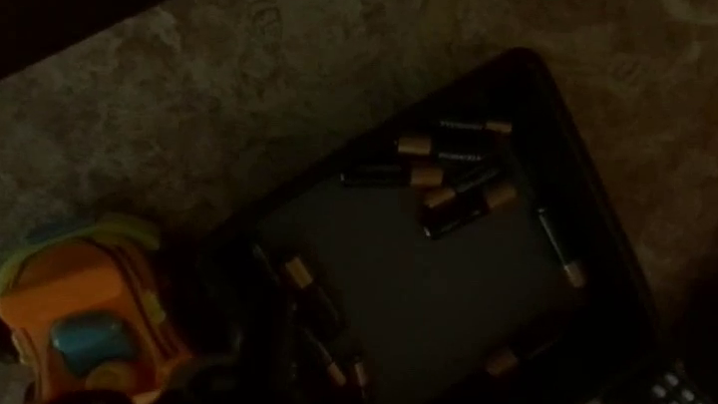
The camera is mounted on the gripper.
> the depth at the spot at <609, 217>?
0.327 meters.
> The spot at <234, 345> is how far from the camera?
Close to 0.336 meters.
> Depth reading at the spot at <647, 389>?
Around 0.391 meters.
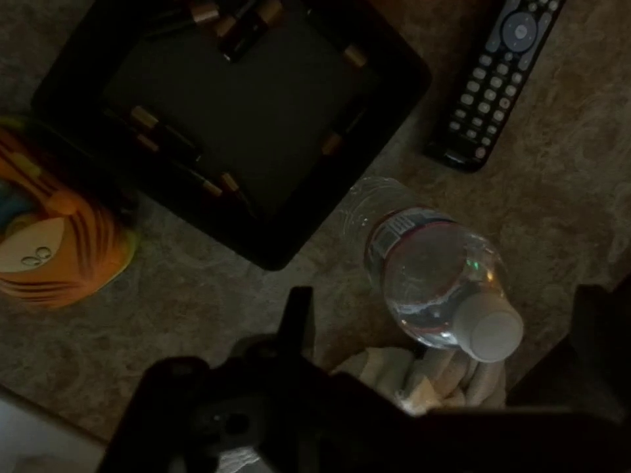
> the depth at the spot at <173, 454>?
0.086 meters.
> The spot at <618, 430> is how far from the camera?
Close to 0.075 meters.
> Depth reading at the spot at <148, 326>?
Around 0.380 meters.
